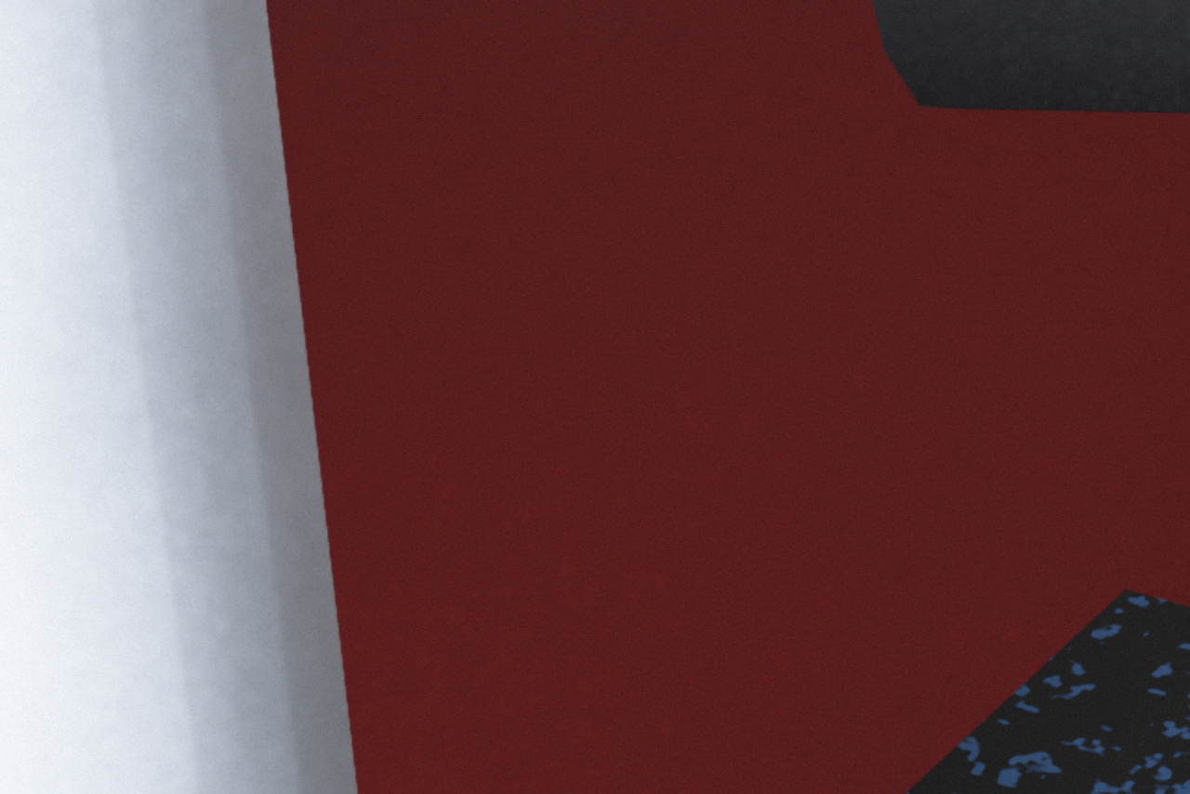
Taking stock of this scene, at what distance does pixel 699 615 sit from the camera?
86.72 inches

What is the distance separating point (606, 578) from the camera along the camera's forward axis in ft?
7.48

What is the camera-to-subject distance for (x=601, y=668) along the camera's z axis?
2.16 m

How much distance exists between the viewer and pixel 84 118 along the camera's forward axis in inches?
14.20

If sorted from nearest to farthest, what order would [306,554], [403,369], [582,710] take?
[306,554]
[582,710]
[403,369]

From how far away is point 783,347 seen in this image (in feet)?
8.52

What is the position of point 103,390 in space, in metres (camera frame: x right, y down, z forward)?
(-0.068, -0.001, 0.371)

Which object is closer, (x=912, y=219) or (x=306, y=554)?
(x=306, y=554)

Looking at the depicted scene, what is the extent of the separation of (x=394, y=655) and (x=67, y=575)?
6.117ft

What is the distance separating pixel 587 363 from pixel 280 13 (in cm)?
128.8

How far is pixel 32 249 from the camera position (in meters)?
0.36

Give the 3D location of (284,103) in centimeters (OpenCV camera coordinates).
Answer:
(-39.5, -37.3, 342.7)

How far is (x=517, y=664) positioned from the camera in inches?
86.06

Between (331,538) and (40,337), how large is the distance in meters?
2.06

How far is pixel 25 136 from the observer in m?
0.36

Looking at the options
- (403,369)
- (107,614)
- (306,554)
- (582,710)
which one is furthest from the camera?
(403,369)

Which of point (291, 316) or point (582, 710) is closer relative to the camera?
point (291, 316)

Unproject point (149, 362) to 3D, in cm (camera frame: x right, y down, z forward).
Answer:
(-6.2, -0.5, 37.3)

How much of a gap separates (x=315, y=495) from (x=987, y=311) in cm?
222.4

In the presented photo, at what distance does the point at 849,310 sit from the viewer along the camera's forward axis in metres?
2.64

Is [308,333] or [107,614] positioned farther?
[308,333]

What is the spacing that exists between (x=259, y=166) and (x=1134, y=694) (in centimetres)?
48.6
